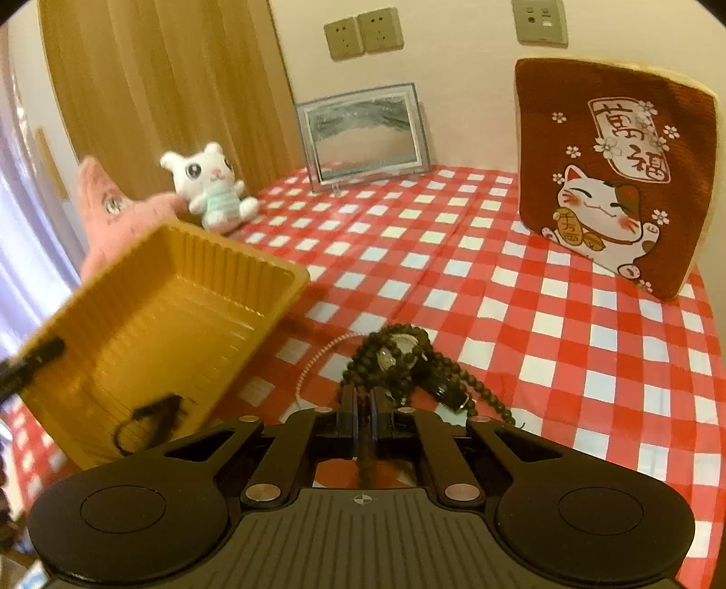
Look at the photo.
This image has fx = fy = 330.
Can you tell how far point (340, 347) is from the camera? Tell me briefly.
Its depth is about 31 cm.
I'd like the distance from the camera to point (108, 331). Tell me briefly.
30 cm, roughly.
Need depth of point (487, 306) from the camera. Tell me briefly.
Depth: 30 cm.
